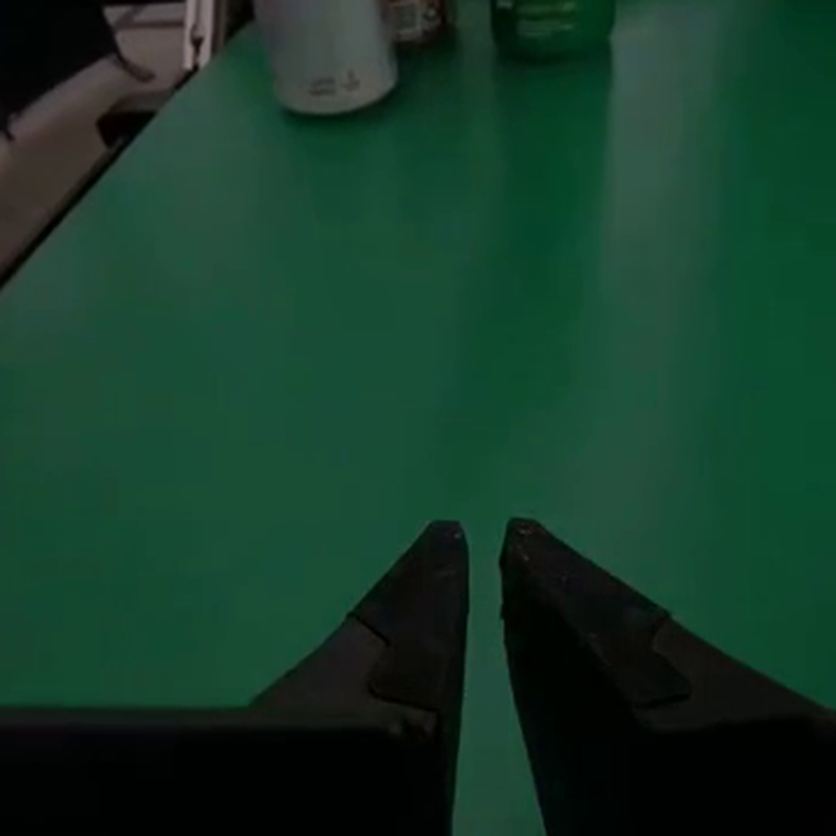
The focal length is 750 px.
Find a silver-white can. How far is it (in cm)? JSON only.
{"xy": [328, 42], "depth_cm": 35.4}
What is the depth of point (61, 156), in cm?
222.5
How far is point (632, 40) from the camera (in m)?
0.400
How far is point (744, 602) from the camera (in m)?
0.191
